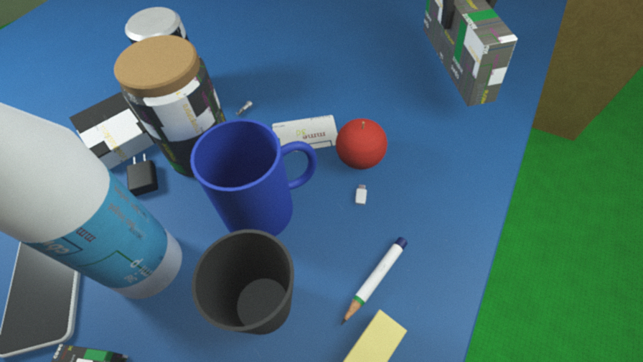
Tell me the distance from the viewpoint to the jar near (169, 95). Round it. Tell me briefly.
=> It's roughly 34 cm from the lens.
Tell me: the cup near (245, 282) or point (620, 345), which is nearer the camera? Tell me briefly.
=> the cup near (245, 282)
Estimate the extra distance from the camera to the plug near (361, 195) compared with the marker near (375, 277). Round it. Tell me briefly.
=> 6 cm.
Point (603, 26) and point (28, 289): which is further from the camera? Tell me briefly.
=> Point (603, 26) is further.
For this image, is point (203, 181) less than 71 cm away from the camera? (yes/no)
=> yes
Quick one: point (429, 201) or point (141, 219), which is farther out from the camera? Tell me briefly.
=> Point (429, 201), it's more distant.
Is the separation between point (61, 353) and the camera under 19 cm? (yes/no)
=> no
